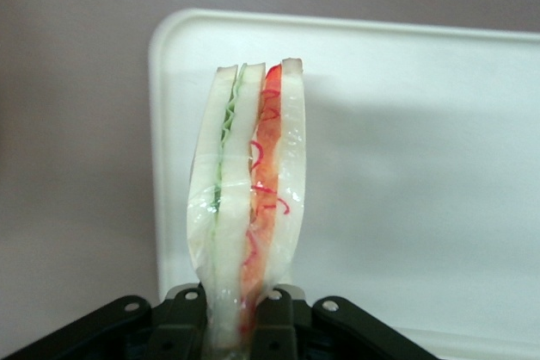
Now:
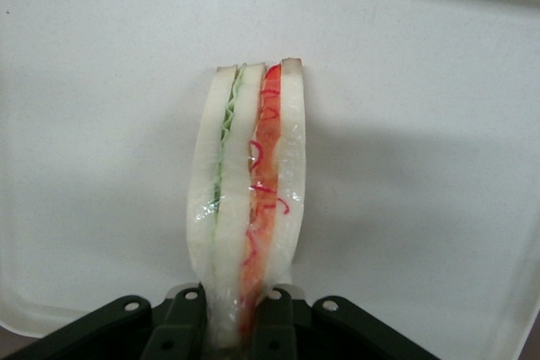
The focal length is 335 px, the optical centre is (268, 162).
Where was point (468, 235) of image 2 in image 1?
out of view
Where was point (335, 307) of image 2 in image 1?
on the gripper
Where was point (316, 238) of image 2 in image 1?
[438, 245]
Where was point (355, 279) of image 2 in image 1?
[470, 277]
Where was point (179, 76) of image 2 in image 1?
[329, 122]
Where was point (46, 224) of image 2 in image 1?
hidden
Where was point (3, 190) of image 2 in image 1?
[181, 217]
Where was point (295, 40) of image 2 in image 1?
[428, 89]
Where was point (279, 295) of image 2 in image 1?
on the gripper
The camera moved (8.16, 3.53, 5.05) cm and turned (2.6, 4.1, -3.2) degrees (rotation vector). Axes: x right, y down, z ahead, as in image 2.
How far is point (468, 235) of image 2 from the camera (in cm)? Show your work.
Same point in image 1: out of view, so can't triangulate
Depth ≈ 21.6 cm
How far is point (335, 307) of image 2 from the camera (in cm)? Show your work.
Same point in image 1: it moves with the camera, so can't triangulate
Depth ≈ 10.7 cm
